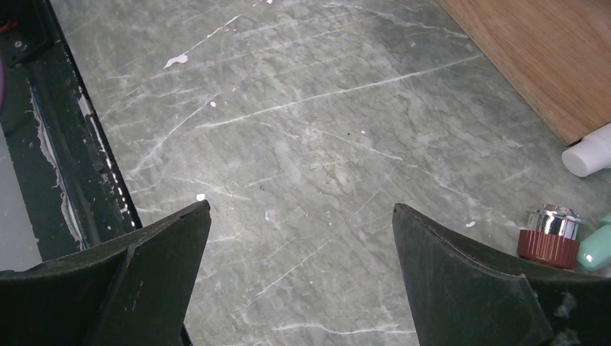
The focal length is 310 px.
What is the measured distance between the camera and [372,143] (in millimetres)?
308

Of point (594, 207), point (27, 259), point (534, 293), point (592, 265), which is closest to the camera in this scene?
point (534, 293)

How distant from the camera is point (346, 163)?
0.309m

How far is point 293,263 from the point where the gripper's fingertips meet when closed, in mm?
163

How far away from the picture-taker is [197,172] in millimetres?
339

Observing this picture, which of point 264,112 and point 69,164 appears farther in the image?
point 69,164

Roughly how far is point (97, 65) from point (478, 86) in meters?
0.457

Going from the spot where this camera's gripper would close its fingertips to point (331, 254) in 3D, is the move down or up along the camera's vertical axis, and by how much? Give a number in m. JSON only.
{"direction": "down", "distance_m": 0.059}

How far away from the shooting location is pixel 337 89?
32.9 centimetres

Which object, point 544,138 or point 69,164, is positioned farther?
point 69,164

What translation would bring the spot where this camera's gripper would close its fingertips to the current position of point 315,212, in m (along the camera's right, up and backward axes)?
(0.010, -0.021, -0.154)

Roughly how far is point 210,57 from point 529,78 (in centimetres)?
33.5

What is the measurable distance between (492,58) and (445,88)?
1.99 inches

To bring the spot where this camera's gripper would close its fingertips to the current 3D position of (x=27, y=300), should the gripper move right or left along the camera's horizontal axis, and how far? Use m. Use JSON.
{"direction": "left", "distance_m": 0.045}

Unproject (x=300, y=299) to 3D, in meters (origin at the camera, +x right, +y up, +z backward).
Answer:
(-0.010, -0.118, -0.288)

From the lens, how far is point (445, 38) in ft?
1.044

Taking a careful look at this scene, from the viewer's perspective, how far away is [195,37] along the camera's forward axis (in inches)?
15.05

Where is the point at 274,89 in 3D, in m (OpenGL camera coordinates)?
(-0.041, 0.091, -0.344)

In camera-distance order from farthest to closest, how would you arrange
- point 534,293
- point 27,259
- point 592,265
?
point 27,259
point 592,265
point 534,293

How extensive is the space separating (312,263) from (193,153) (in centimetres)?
17.6

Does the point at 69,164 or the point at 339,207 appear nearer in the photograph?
the point at 339,207

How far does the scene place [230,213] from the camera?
1.051ft

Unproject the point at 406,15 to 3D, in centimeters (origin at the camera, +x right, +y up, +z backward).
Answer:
(10.2, 16.7, -33.3)

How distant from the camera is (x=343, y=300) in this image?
11.05 inches

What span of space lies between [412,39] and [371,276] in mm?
242

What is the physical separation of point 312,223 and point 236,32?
244 mm

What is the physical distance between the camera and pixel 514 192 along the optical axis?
0.273 metres
